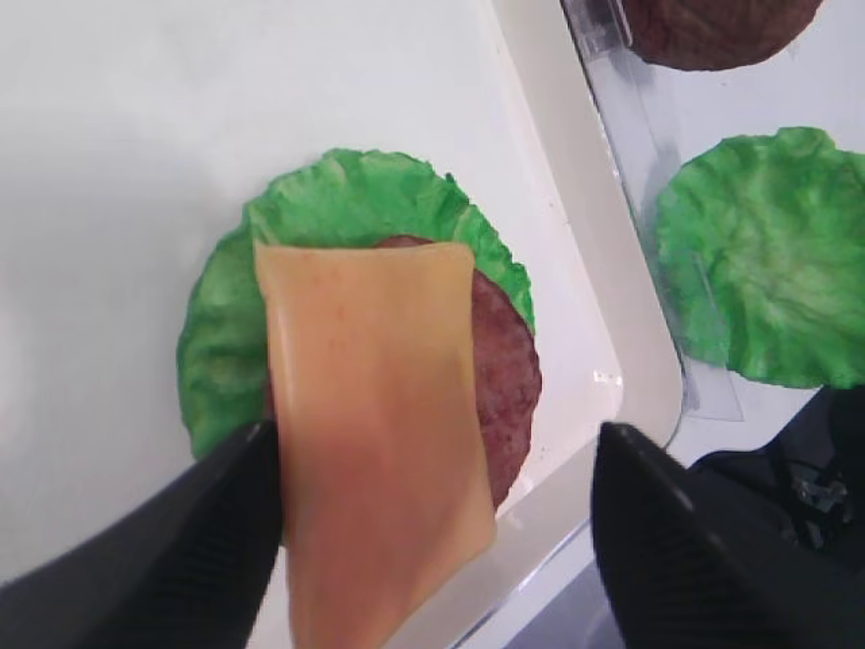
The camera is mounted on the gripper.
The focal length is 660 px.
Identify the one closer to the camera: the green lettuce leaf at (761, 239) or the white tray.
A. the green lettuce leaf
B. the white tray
B. the white tray
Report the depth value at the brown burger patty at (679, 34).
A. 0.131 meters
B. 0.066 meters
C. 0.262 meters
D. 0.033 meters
C. 0.262 meters
